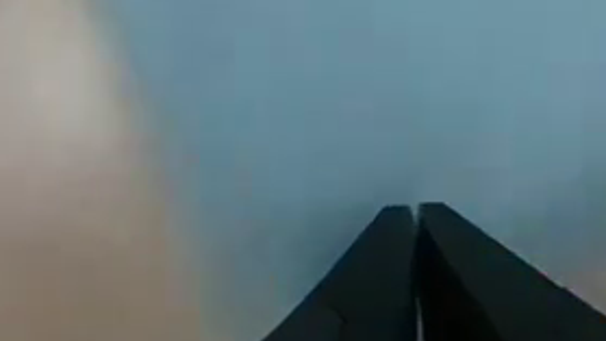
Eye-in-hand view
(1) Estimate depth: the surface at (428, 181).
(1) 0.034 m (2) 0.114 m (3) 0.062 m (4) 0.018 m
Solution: (2) 0.114 m
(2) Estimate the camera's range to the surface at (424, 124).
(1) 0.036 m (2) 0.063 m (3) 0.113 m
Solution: (3) 0.113 m
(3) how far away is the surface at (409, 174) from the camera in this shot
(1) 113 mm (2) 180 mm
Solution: (1) 113 mm
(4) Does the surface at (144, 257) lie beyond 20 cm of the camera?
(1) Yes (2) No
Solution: (2) No
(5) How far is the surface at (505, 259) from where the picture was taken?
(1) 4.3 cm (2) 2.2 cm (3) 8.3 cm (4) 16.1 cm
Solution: (3) 8.3 cm
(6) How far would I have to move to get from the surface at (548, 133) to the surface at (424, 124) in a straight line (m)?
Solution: 0.021 m
